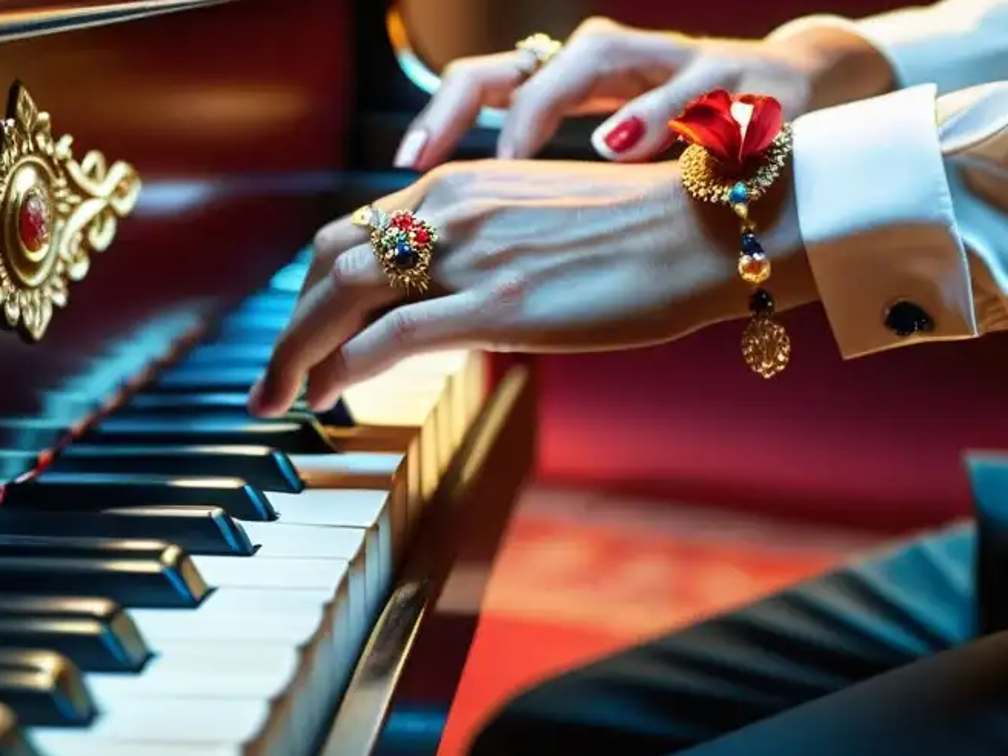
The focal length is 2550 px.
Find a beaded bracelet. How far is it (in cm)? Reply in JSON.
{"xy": [739, 182], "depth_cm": 82.9}
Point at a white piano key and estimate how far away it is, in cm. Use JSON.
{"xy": [191, 683], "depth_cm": 68.1}
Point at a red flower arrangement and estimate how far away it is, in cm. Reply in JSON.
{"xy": [730, 131], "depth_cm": 82.6}
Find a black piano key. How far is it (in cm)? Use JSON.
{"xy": [66, 578], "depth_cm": 72.6}
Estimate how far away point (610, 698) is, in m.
1.005
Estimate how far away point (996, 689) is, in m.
0.895
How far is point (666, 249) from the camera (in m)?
0.829
